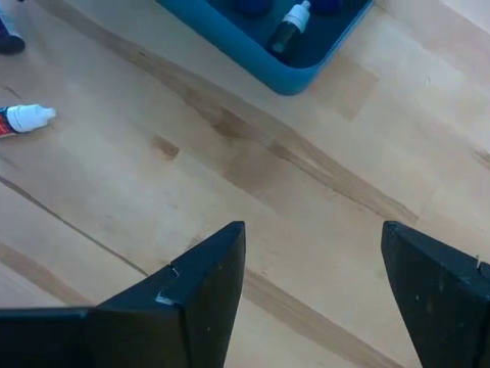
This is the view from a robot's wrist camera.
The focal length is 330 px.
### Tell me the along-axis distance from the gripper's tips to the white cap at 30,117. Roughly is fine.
13 centimeters or so.

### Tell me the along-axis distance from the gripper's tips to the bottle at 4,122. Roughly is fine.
12 centimeters or so.

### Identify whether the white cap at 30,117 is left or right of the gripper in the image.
Left for the white cap at 30,117.

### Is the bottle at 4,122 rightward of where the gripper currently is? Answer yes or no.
no

